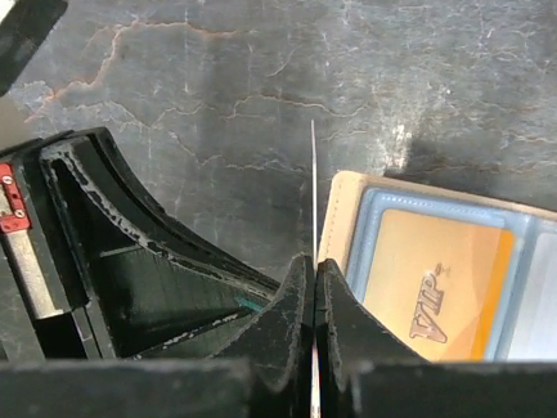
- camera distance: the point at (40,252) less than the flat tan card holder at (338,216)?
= Yep
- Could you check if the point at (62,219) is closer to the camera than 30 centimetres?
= Yep
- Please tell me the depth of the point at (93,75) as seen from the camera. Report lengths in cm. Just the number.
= 30.8
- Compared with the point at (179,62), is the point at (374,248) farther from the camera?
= Nope
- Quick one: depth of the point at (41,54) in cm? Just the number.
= 32.8
